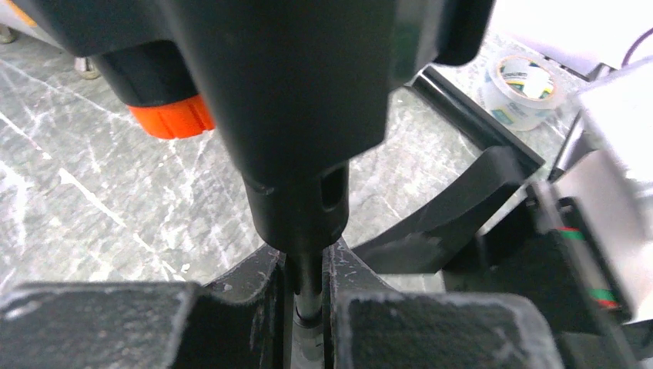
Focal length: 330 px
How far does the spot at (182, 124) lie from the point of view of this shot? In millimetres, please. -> 72
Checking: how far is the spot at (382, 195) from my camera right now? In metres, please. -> 0.377
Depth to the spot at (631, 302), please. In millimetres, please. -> 112
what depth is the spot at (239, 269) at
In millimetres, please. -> 89
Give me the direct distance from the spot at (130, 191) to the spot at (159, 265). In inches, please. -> 3.5
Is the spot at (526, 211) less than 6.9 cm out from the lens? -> No.
